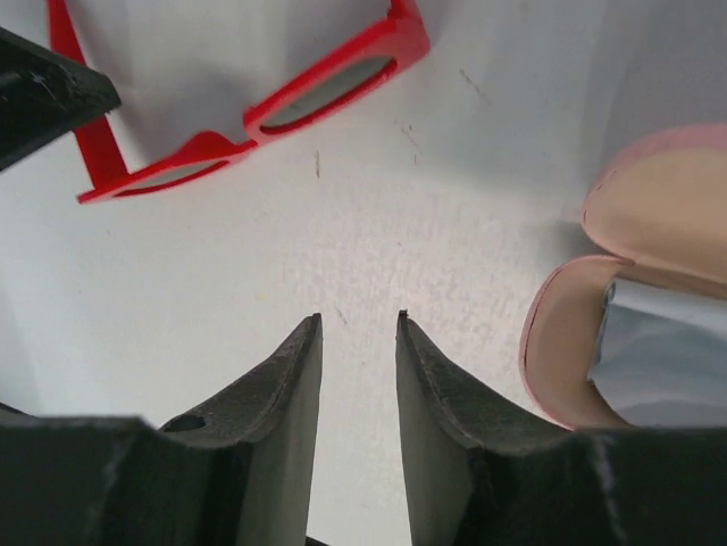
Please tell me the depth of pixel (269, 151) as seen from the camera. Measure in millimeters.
202mm

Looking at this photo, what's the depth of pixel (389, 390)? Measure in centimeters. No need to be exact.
24cm

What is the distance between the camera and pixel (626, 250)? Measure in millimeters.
162mm

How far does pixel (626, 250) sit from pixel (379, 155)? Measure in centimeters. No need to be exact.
9cm

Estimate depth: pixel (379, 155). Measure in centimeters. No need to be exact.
19cm

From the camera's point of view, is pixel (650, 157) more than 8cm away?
yes

